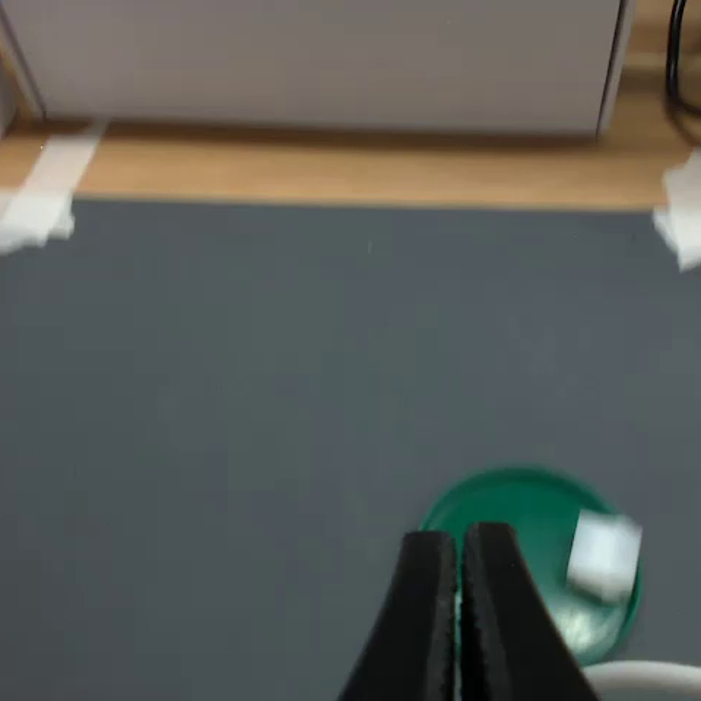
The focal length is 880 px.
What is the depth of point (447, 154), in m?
0.502
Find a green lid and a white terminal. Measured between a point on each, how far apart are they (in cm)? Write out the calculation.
Green lid: pixel (520, 504), depth: about 35.3 cm
White terminal: pixel (602, 554), depth: about 33.5 cm
Offset in the image plane: about 3.2 cm
Depth offset = 35.3 - 33.5 = 1.8 cm
Total distance = sqrt(offset in the image plane^2 + depth offset^2) = sqrt(3.2^2 + 1.8^2) = 3.7 cm
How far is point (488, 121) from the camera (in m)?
0.512
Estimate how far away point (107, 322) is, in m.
0.429
